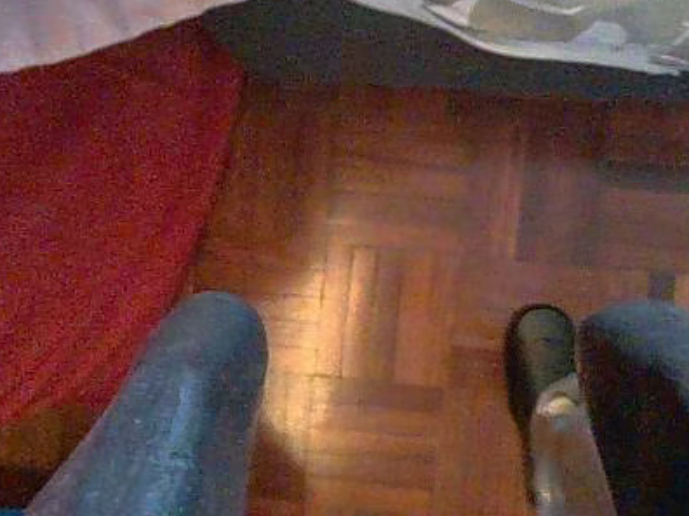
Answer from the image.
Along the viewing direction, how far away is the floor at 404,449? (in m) 0.661 m
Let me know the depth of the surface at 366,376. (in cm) 66.4 cm
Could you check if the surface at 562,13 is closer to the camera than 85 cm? yes
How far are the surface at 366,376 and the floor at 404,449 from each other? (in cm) 8.0 cm
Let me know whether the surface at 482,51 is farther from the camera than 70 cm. no
